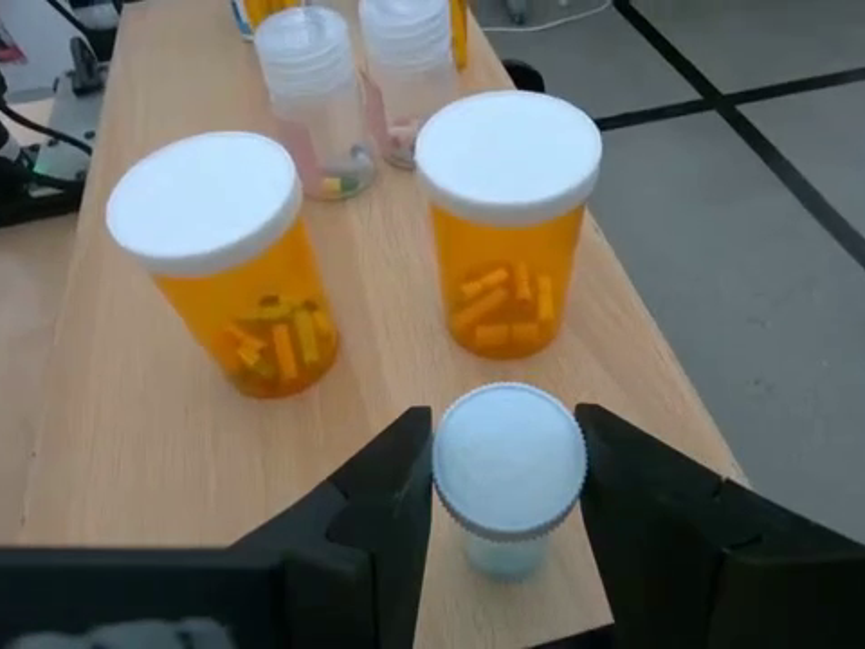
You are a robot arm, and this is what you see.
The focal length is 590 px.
[request] Give me the signed offset of the orange medicine bottle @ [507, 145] from the camera along each of the axes x right, y down, z forward, in millimeters.
[reply] (15, -44, 140)
